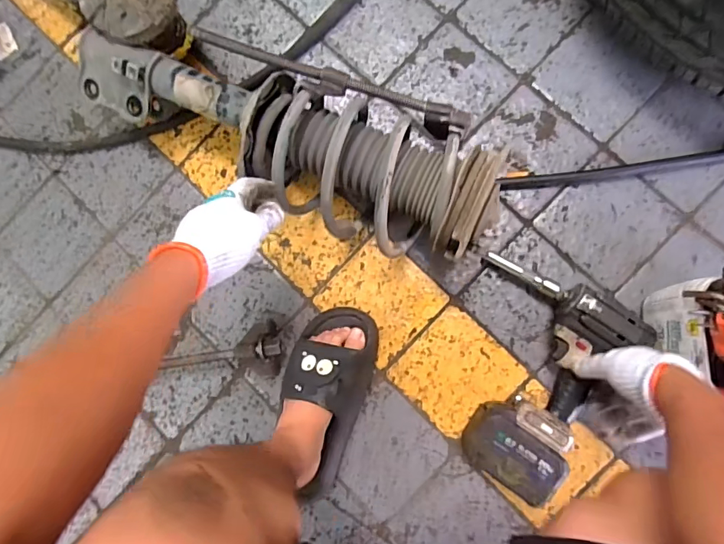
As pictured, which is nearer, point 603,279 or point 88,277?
point 603,279

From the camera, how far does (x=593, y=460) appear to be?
2.075 feet

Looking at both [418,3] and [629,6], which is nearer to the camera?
[629,6]

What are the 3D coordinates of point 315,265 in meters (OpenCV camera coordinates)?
(-0.071, -0.010, 0.703)

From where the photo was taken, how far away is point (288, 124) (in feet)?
1.780

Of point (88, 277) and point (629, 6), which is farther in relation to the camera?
point (88, 277)

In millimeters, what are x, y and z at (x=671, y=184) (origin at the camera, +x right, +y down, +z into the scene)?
(441, -125, 656)

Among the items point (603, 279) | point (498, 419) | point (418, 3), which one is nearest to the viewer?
point (498, 419)

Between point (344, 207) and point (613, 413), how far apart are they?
452 millimetres

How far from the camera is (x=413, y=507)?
658 mm

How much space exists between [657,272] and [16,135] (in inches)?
40.29

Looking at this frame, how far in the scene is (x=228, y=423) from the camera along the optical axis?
700 mm

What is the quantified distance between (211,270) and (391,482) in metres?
0.434

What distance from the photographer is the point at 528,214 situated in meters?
0.672

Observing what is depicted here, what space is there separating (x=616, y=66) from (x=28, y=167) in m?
0.946

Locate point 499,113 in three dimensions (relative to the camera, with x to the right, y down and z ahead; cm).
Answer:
(20.7, -23.7, 68.9)

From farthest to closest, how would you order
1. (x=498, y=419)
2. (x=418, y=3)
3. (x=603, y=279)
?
(x=418, y=3) → (x=603, y=279) → (x=498, y=419)

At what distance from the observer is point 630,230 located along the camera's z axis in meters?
0.656

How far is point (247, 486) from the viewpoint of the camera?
299 millimetres

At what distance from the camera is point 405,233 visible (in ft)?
2.208

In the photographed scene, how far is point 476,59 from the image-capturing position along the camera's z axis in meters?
0.702

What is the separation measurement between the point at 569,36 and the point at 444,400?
1.884ft

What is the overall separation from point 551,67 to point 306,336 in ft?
1.784
